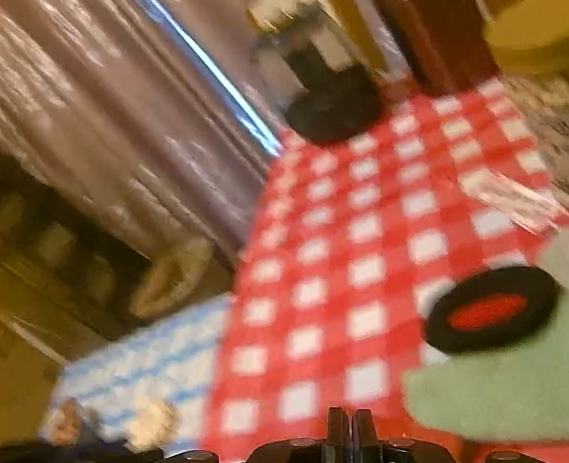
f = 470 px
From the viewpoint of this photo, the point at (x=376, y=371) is 28.2 centimetres away.
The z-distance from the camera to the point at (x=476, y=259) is 29.8 centimetres.
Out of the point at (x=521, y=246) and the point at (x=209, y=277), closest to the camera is the point at (x=521, y=246).
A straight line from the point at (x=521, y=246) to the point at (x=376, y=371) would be 12.4 centimetres long.
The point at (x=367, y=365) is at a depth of 29.0 centimetres.
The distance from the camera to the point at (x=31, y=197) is 205.3 centimetres.
